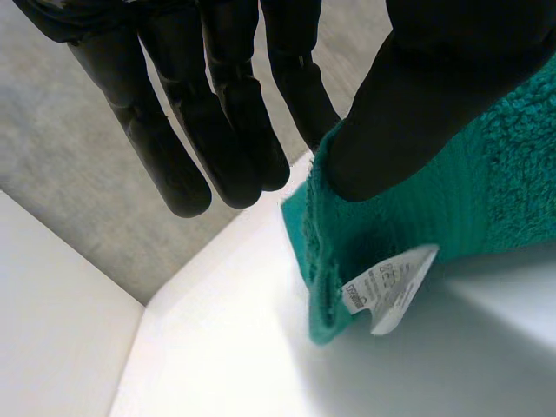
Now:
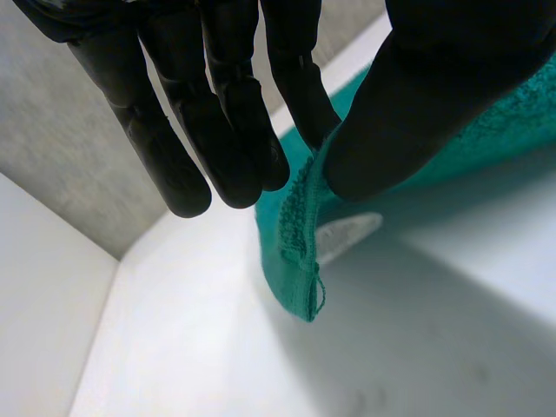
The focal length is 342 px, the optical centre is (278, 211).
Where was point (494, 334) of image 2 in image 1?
out of view
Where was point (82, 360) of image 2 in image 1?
out of view
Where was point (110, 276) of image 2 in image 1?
[136, 321]
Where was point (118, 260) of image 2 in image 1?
[144, 305]
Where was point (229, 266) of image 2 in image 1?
[263, 324]
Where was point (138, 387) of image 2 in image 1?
out of view
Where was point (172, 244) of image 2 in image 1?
[200, 292]
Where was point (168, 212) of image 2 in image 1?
[195, 255]
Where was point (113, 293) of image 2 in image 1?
[137, 343]
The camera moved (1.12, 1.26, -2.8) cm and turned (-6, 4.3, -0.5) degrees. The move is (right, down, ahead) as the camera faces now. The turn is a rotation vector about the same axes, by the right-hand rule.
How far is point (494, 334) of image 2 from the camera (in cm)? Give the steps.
In image 1: out of view, so can't triangulate
Estimated depth: about 12.9 cm
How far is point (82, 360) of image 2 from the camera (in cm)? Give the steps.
In image 1: out of view, so can't triangulate
Estimated depth: about 40.5 cm
